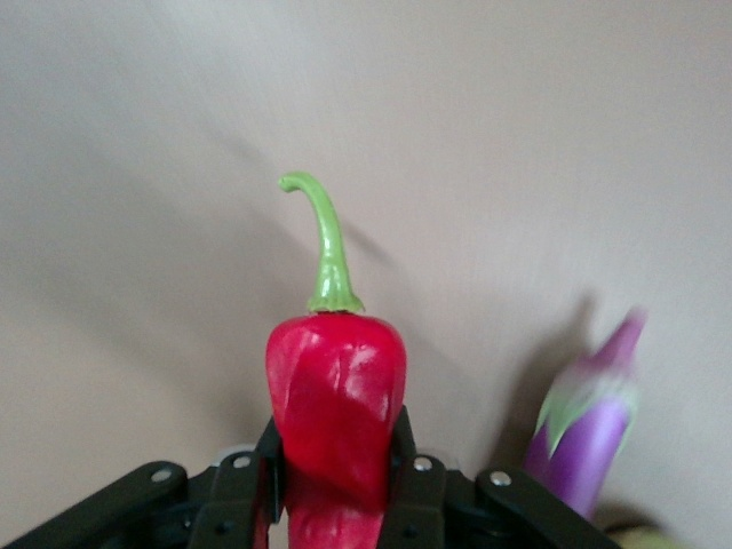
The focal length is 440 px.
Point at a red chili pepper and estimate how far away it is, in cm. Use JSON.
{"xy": [336, 360], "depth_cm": 11.7}
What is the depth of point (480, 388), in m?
0.23
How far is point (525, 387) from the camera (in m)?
0.23
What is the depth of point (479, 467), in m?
0.24
